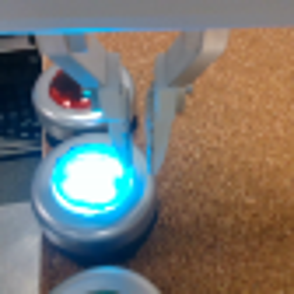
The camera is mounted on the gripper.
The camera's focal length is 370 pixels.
Query: What does the blue light located at [89, 180] measure across in cm? Digits only.
Result: 4.0
